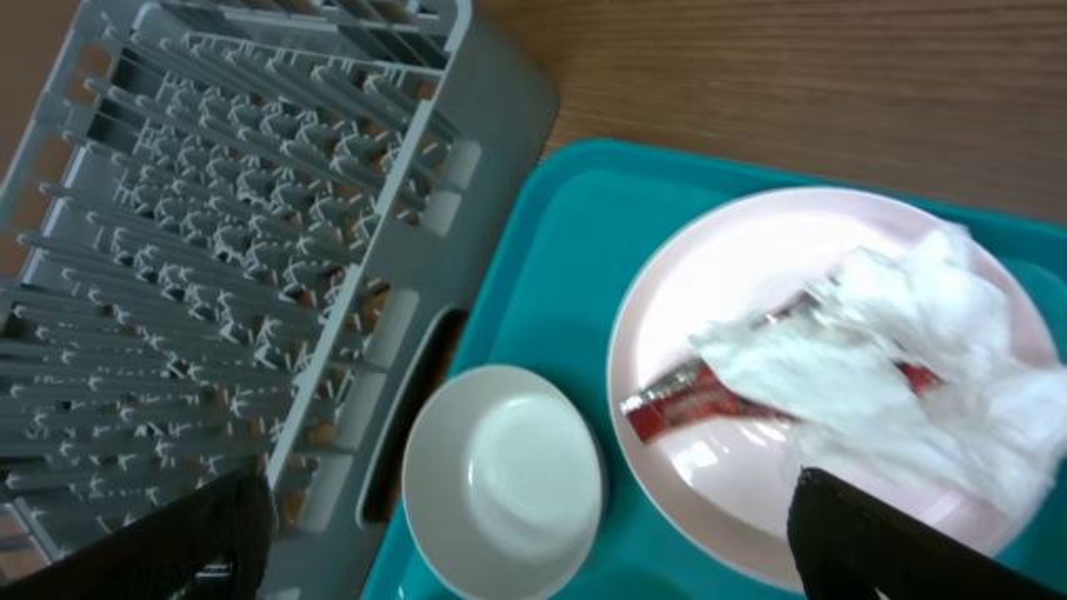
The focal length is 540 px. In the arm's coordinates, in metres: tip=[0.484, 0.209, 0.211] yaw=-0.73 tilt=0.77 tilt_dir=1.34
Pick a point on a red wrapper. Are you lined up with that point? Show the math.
Red wrapper: pixel (687, 400)
Spot straight below the gripper: (700, 449)
Offset right in the image: about -0.001 m
Offset up in the image: about 0.023 m
Image right, in the arm's axes = (cos(yaw), sin(yaw)) = (cos(-0.73), sin(-0.73)) = (0.745, -0.667)
Image up, in the arm's axes = (-sin(yaw), cos(yaw)) = (0.667, 0.745)
Move = offset right * image right + offset up * image up = -0.001 * (0.745, -0.667) + 0.023 * (0.667, 0.745) = (0.015, 0.018) m
New position = tip + move = (0.484, 0.209) + (0.015, 0.018) = (0.499, 0.227) m
Distance to move = sqrt(0.015^2 + 0.018^2) = 0.023 m
Lined up (within 0.02 m)? 0.023 >= 0.02, so no
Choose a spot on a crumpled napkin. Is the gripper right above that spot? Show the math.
Crumpled napkin: pixel (909, 360)
Spot straight below the gripper: (700, 449)
Offset right in the image: about 0.091 m
Offset up in the image: about 0.039 m
Image right, in the arm's axes = (cos(yaw), sin(yaw)) = (cos(-0.73), sin(-0.73)) = (0.745, -0.667)
Image up, in the arm's axes = (-sin(yaw), cos(yaw)) = (0.667, 0.745)
Move = offset right * image right + offset up * image up = 0.091 * (0.745, -0.667) + 0.039 * (0.667, 0.745) = (0.094, -0.032) m
New position = tip + move = (0.484, 0.209) + (0.094, -0.032) = (0.578, 0.177) m
Distance to move = sqrt(0.094^2 + (-0.032)^2) = 0.099 m
Lined up (within 0.02 m)? 0.099 >= 0.02, so no
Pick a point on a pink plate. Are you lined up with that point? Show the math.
Pink plate: pixel (701, 300)
Spot straight below the gripper: (700, 449)
Offset right in the image: about 0.005 m
Offset up in the image: about 0.077 m
Image right, in the arm's axes = (cos(yaw), sin(yaw)) = (cos(-0.73), sin(-0.73)) = (0.745, -0.667)
Image up, in the arm's axes = (-sin(yaw), cos(yaw)) = (0.667, 0.745)
Move = offset right * image right + offset up * image up = 0.005 * (0.745, -0.667) + 0.077 * (0.667, 0.745) = (0.055, 0.054) m
New position = tip + move = (0.484, 0.209) + (0.055, 0.054) = (0.539, 0.263) m
Distance to move = sqrt(0.055^2 + 0.054^2) = 0.077 m
Lined up (within 0.02 m)? 0.077 >= 0.02, so no
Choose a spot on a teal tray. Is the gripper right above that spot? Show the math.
Teal tray: pixel (559, 217)
Spot straight below the gripper: (700, 449)
Offset right in the image: about -0.080 m
Offset up in the image: about 0.142 m
Image right, in the arm's axes = (cos(yaw), sin(yaw)) = (cos(-0.73), sin(-0.73)) = (0.745, -0.667)
Image up, in the arm's axes = (-sin(yaw), cos(yaw)) = (0.667, 0.745)
Move = offset right * image right + offset up * image up = -0.080 * (0.745, -0.667) + 0.142 * (0.667, 0.745) = (0.035, 0.159) m
New position = tip + move = (0.484, 0.209) + (0.035, 0.159) = (0.519, 0.368) m
Distance to move = sqrt(0.035^2 + 0.159^2) = 0.163 m
Lined up (within 0.02 m)? 0.163 >= 0.02, so no
